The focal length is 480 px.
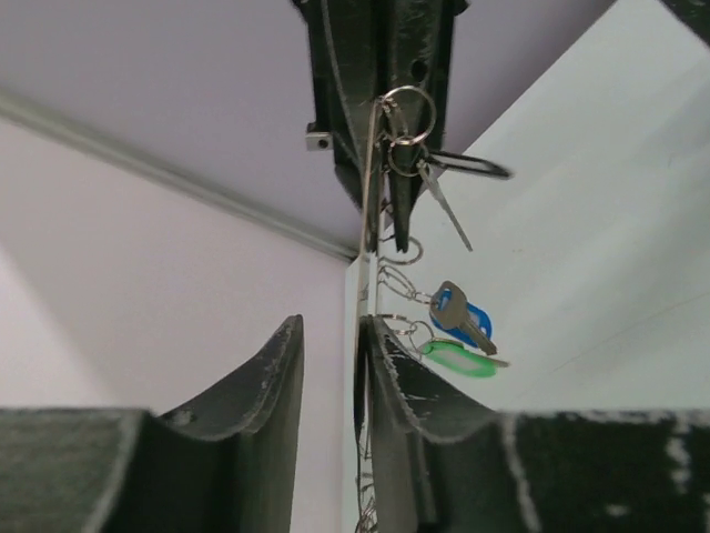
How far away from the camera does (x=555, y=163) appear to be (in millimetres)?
629

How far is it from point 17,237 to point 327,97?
0.675 m

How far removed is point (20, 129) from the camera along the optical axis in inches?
31.62

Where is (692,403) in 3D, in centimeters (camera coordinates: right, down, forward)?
(27.7, 11.2, 39.7)

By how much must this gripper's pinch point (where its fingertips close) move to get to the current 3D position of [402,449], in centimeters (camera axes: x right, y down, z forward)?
(1.3, 0.4, -8.8)

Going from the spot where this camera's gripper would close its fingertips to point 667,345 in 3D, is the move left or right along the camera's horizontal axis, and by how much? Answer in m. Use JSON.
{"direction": "right", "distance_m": 0.284}

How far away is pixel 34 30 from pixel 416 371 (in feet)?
2.913

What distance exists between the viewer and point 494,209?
2.309ft

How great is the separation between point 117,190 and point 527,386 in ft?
2.461

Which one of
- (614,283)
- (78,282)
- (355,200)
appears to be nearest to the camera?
(355,200)

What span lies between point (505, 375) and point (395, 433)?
54.4 cm

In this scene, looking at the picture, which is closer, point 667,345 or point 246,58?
point 667,345

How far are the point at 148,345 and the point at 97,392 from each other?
0.332 ft

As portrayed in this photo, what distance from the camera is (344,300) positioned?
3.342ft

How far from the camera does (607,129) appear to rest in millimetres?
577

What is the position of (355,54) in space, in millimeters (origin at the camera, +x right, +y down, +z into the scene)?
(0, -96, 216)

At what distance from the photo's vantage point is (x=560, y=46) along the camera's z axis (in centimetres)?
73.4

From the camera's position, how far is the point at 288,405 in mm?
95

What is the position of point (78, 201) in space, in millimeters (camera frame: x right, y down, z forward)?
(-472, -111, 793)

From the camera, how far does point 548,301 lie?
561mm

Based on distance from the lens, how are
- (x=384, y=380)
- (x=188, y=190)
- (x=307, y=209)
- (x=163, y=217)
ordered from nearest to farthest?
(x=384, y=380)
(x=163, y=217)
(x=188, y=190)
(x=307, y=209)

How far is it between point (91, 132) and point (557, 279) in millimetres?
813

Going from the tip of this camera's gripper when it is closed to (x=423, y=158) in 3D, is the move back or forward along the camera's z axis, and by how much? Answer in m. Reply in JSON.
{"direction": "forward", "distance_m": 0.070}

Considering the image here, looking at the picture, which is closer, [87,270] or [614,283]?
[614,283]

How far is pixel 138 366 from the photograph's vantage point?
2.312 feet

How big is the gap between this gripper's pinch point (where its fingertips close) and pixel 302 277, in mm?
849

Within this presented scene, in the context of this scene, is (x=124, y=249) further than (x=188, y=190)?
No
